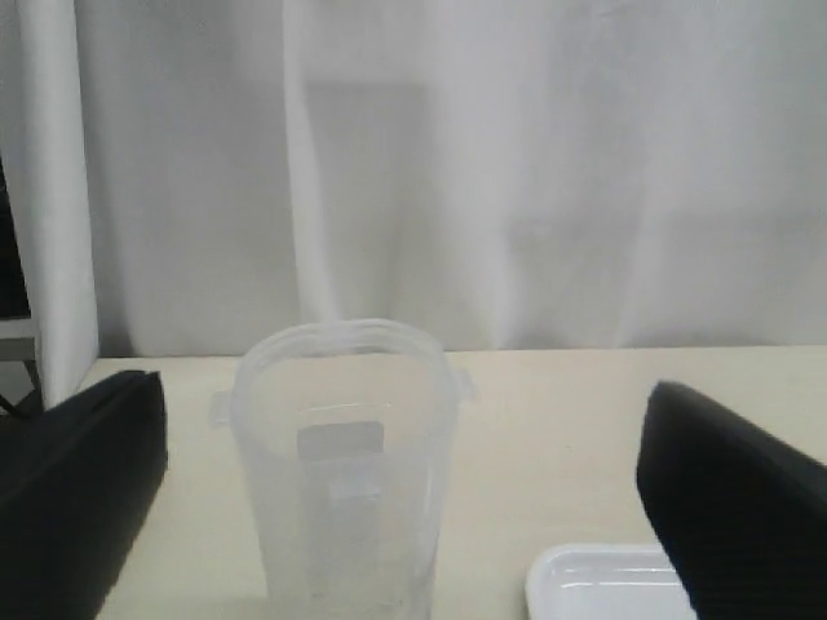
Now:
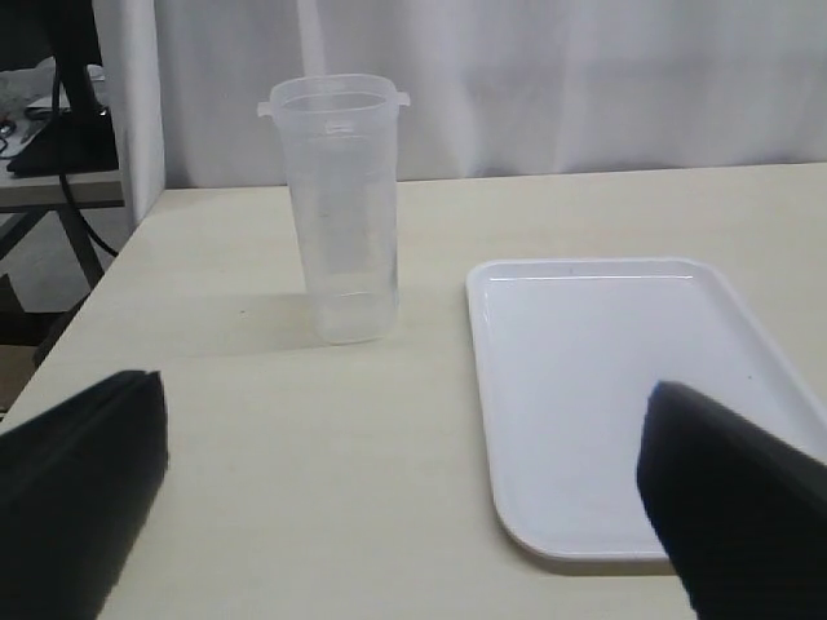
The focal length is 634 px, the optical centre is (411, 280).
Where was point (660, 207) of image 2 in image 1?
[774, 416]
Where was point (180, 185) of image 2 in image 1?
[119, 352]
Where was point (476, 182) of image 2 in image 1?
[514, 357]
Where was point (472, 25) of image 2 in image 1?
[520, 168]
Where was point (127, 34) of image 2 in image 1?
[40, 177]
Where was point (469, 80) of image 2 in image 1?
[512, 234]
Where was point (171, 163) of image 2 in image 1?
[107, 320]
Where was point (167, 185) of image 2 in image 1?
[101, 352]
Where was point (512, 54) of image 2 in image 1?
[570, 204]
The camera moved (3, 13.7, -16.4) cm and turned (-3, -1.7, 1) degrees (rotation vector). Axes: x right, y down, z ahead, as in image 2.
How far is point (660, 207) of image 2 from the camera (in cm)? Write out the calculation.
In image 1: (774, 416)
Lens distortion: small
Without the rotation = (774, 416) rotated by (3, 1.7, -1) degrees = (798, 377)
Parallax in y = 377 - 207 = 170 px
Pixels from centre = 377 - 280 = 97 px
Depth = (focal length * move down - pixels from centre * move ahead) / parallax = (634 * 13.7 - 97 * (-16.4)) / 170 = (8685.8 - (-1590.8)) / 170 = 10276.6 / 170 = 60.5 cm
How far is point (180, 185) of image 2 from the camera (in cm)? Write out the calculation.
In image 1: (119, 352)
Lens distortion: small
Without the rotation = (119, 352) rotated by (3, 1.7, -1) degrees = (144, 323)
Parallax in y = 323 - 185 = 138 px
Pixels from centre = 323 - 280 = 43 px
Depth = (focal length * move down - pixels from centre * move ahead) / parallax = (634 * 13.7 - 43 * (-16.4)) / 138 = (8685.8 - (-705.2)) / 138 = 9391 / 138 = 68.1 cm
